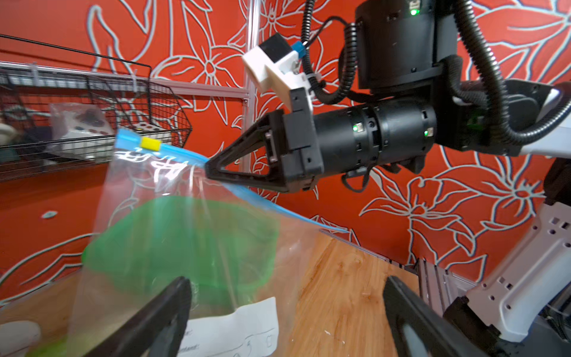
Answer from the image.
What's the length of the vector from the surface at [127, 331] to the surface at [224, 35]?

77.1 cm

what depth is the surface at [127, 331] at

6.4 cm

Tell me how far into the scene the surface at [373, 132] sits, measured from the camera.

16.8 cm

